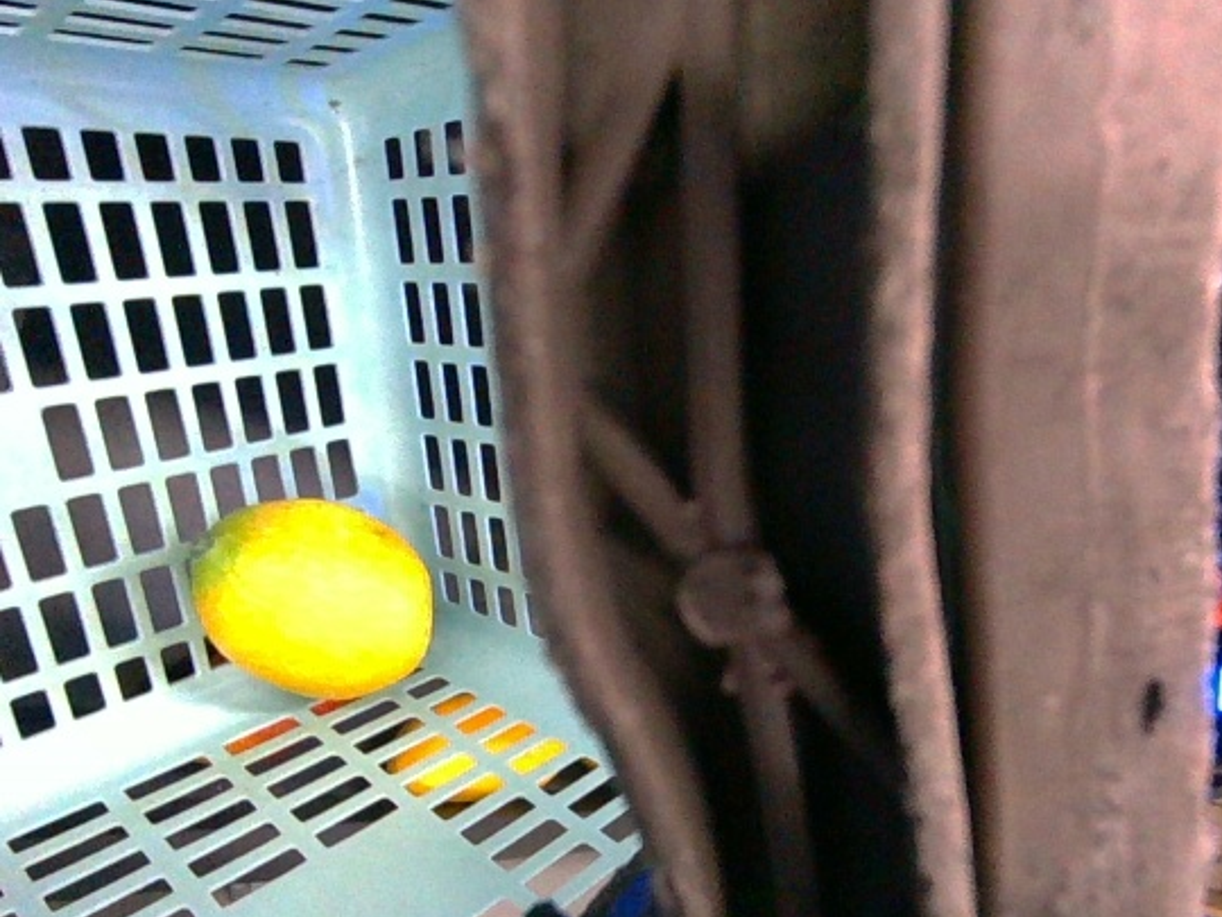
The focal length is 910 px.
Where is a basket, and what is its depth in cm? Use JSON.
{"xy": [243, 290], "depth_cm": 29.2}
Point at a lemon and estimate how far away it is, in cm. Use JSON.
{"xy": [313, 596], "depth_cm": 28.2}
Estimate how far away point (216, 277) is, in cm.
28.4
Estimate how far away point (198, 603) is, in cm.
28.0
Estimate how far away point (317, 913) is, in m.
0.23
